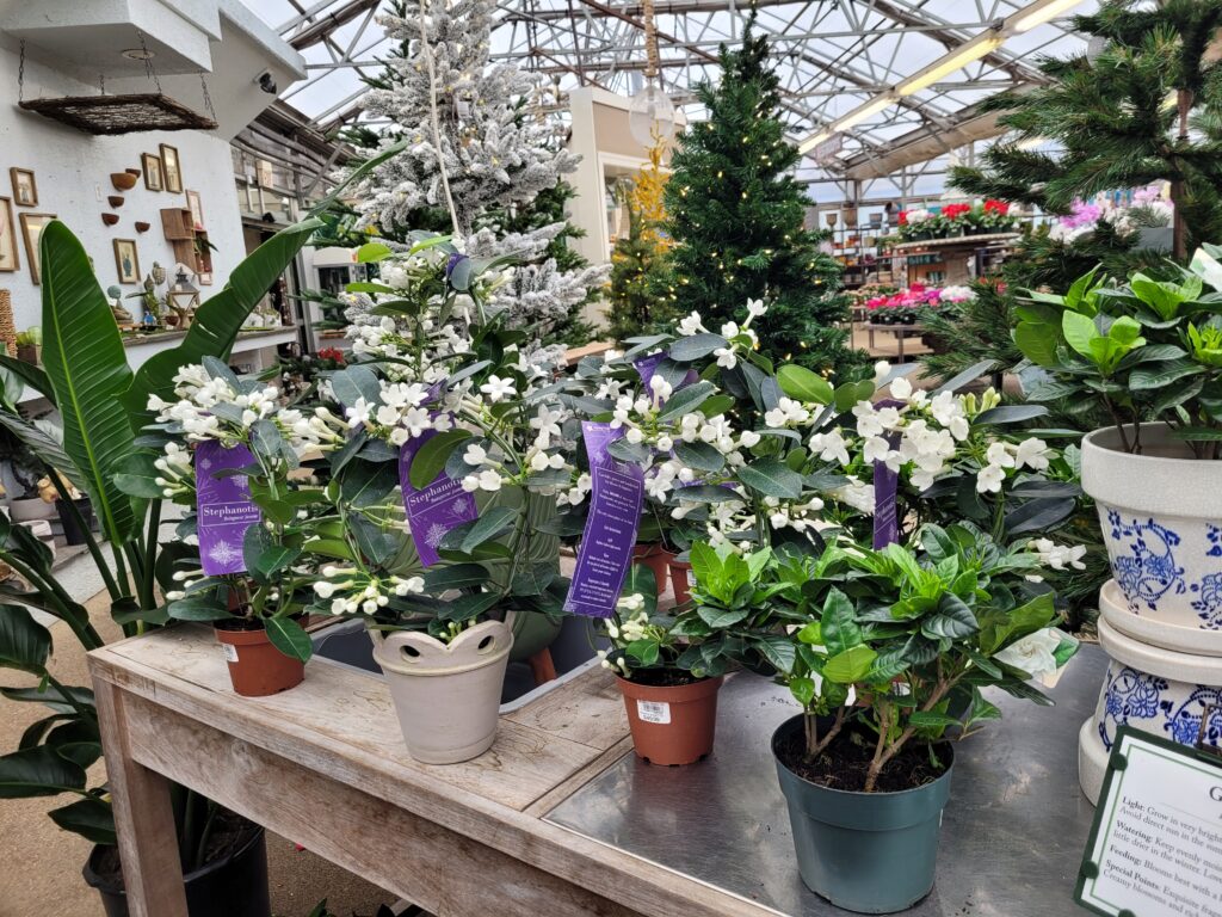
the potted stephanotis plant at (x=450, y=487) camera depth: 1.40 m
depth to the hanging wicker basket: 4.99 m
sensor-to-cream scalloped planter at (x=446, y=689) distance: 1.32 m
